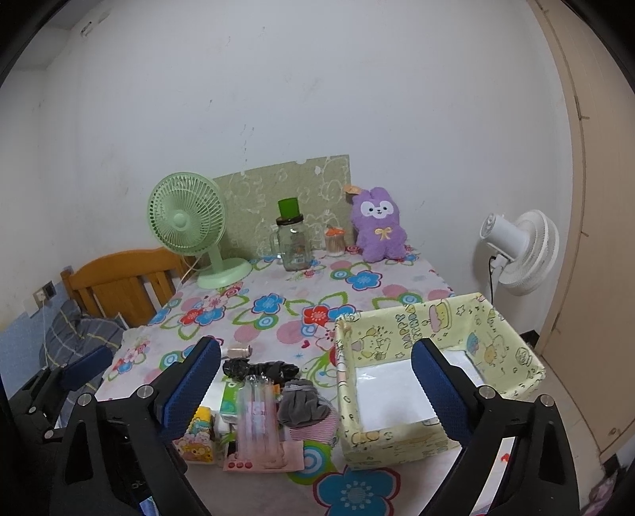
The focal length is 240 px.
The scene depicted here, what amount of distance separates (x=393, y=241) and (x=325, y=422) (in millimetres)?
477

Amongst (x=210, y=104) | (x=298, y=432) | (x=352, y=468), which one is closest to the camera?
(x=352, y=468)

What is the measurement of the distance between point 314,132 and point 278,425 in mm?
696

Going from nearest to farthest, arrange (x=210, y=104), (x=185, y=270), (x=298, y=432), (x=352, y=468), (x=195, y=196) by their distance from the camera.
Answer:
(x=352, y=468), (x=298, y=432), (x=195, y=196), (x=210, y=104), (x=185, y=270)

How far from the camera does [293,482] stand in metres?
0.183

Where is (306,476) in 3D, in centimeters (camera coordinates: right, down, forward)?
(-0.9, 21.2, 18.9)

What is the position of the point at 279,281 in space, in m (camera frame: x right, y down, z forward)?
(-0.089, 0.024, 0.606)

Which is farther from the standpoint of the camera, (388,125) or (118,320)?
(118,320)

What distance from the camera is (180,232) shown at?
512 millimetres

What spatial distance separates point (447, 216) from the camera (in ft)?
2.348

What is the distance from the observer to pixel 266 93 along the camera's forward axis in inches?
22.32

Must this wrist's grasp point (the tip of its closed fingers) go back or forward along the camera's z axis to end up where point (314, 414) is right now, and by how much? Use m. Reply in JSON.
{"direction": "forward", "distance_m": 0.111}

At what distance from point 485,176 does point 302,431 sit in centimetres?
88.9

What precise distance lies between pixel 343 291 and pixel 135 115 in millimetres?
923

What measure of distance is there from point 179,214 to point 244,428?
18.57 inches

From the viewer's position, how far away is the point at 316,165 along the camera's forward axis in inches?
26.26

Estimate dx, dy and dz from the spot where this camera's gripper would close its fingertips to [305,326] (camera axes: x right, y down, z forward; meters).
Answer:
(-0.019, 0.060, 0.299)

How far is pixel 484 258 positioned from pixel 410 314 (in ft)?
2.424

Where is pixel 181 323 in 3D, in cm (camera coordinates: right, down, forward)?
(-30.7, 11.7, 49.1)

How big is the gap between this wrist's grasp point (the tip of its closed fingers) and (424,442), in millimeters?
140

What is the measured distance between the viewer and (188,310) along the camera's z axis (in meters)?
0.542

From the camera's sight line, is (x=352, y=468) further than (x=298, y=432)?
No

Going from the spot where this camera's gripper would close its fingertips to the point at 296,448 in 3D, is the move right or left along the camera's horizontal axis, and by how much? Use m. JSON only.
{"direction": "left", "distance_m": 0.022}

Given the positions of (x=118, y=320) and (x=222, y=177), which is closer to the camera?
(x=222, y=177)

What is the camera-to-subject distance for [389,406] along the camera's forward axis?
0.814ft

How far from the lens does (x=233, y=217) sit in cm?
73.4

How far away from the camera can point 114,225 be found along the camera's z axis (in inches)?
28.58
